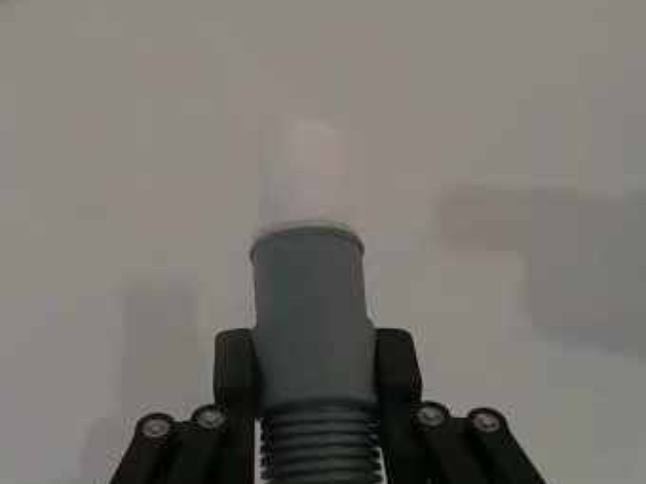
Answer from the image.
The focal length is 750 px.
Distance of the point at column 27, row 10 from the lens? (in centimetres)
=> 36.6 cm
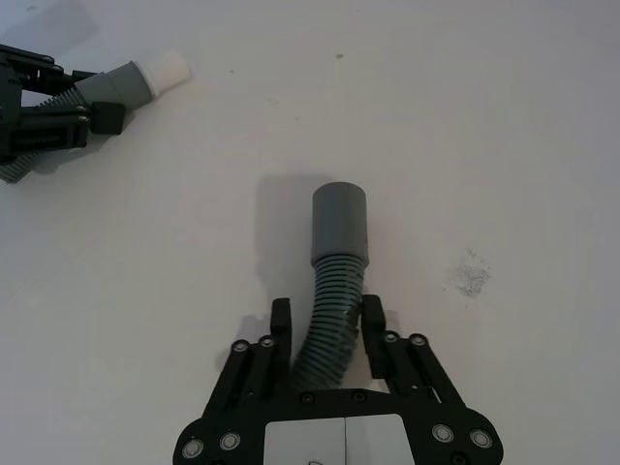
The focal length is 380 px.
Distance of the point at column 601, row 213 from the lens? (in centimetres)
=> 21.7 cm
